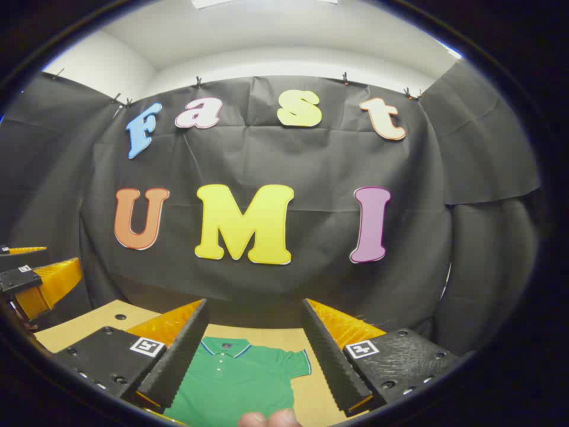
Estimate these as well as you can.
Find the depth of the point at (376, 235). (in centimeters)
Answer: approximately 65.4 cm
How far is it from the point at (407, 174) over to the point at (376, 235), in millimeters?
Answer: approximately 362 mm
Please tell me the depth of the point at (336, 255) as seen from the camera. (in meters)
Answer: approximately 0.648 m
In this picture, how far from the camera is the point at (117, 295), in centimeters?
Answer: approximately 55.6 cm
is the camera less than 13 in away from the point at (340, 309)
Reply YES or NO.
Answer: NO
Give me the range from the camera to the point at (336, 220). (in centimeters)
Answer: approximately 66.2 cm
